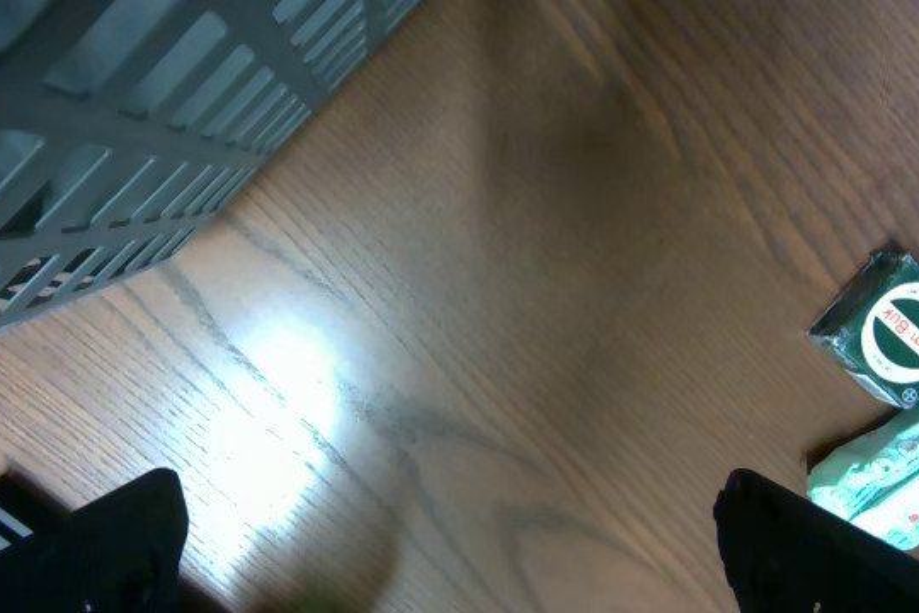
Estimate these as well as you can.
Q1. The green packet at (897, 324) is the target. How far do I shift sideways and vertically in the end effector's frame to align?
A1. Shift 245 mm to the right and 67 mm down.

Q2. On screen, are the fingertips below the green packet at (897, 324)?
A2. Yes.

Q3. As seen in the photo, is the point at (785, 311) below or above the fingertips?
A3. In the photo, the point at (785, 311) is above the fingertips.

